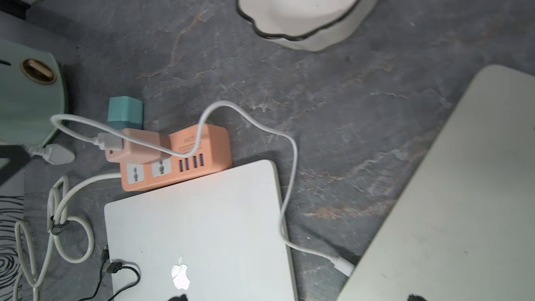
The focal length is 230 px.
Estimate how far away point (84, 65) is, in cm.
39.2
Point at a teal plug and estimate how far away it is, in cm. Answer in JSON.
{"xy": [125, 108], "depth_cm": 30.5}
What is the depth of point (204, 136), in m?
0.238
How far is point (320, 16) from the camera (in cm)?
20.8
